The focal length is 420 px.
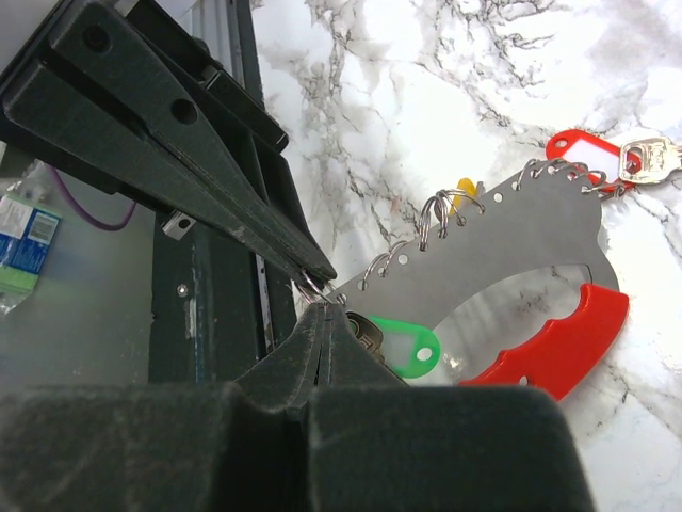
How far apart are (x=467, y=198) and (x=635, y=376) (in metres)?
0.100

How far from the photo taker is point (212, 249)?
369 mm

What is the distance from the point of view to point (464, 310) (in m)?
0.221

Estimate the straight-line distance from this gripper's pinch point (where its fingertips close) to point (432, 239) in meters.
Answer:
0.057

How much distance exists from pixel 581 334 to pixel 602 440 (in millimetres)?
43

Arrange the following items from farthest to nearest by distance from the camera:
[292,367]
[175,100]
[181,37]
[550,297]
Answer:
[550,297], [181,37], [175,100], [292,367]

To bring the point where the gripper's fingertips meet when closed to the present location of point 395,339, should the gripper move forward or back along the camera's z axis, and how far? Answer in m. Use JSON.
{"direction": "forward", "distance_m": 0.020}

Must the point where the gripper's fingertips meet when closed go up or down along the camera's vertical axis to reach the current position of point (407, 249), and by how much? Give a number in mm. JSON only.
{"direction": "up", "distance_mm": 23}

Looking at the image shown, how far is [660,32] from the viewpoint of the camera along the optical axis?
0.213 meters

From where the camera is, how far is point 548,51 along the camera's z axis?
0.808 feet

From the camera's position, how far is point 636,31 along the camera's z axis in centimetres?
22.0

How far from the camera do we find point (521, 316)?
20.3cm

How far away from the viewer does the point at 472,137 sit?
25.6cm

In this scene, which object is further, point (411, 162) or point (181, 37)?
point (411, 162)

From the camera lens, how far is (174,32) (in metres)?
0.170

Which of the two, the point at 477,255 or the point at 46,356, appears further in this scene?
the point at 46,356

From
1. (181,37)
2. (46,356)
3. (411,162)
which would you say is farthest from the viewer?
(46,356)

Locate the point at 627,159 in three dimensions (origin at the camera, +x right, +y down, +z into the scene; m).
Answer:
(0.137, -0.048, 0.200)

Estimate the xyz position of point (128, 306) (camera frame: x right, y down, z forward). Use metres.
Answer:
(-0.215, 0.048, 0.415)

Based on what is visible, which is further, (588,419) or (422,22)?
(422,22)

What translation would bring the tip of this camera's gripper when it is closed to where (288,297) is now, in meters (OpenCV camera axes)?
(-0.034, 0.008, 0.151)

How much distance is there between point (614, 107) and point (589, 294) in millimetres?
107

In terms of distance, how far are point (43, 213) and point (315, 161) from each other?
49.0 centimetres

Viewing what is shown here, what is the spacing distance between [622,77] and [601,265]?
0.107 m

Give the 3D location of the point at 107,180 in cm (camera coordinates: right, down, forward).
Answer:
(-9.7, -3.2, 17.1)

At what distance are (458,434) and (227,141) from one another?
179 millimetres

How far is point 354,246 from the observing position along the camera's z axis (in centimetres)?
27.9
